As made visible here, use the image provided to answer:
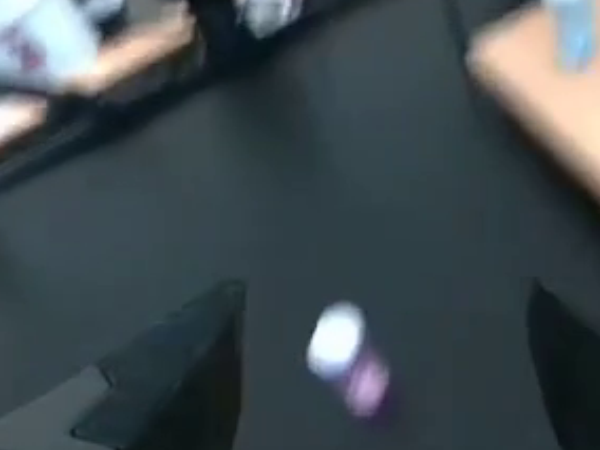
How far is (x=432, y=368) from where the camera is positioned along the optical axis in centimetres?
39.6

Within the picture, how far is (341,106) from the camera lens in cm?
58.1

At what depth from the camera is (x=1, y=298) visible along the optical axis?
1.962 feet

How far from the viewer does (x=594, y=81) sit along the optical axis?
42.4 cm

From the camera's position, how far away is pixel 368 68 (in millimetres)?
599

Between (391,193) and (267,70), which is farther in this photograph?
(267,70)

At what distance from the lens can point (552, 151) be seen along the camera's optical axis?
1.508 ft

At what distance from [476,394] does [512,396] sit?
19 mm

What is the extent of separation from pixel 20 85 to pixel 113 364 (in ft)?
2.12

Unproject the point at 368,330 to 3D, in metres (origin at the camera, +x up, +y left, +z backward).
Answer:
(-0.065, -0.043, -0.430)

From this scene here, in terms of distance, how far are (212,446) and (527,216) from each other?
38.4 cm

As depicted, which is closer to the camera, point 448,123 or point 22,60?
point 448,123

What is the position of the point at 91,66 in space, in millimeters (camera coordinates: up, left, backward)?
(187, 244, -798)

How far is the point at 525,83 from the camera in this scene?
1.470 ft

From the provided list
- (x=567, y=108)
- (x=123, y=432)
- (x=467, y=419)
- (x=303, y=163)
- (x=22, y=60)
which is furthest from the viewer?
(x=22, y=60)

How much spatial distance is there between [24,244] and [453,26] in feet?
1.43

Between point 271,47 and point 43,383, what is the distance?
375 mm

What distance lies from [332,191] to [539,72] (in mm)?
171

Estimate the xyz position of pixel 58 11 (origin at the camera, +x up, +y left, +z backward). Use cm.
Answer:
(72.7, 82.0, -229.7)

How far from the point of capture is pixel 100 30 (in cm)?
269.3

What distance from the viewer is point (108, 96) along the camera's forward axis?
69.0 cm

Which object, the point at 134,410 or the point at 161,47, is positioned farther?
the point at 161,47

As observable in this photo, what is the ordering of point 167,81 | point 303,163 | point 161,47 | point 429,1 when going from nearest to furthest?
1. point 303,163
2. point 429,1
3. point 167,81
4. point 161,47
